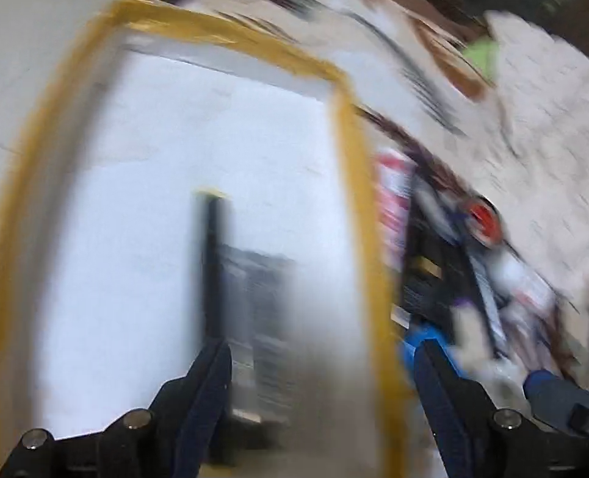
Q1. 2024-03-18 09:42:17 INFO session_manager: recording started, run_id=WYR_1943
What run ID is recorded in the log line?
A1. WYR_1943

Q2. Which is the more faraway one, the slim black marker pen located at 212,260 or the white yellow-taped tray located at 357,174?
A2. white yellow-taped tray

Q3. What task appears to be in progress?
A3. Sorting small items into a tray

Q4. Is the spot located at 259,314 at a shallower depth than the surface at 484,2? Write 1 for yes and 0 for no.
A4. 1

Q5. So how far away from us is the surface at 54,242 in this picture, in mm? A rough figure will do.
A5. 160

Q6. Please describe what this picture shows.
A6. A blurry close-up shows a dark gripper over a white, yellow-edged container holding a slim black object and a clear or greyish one, with a clutter of small items lying to the right.

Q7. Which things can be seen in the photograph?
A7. A white container with a yellow rim, a slim black object, a clear or greyish object, black gripper fingers and a pile of assorted small items are visible.

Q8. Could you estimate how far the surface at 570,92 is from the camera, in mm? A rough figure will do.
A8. 464

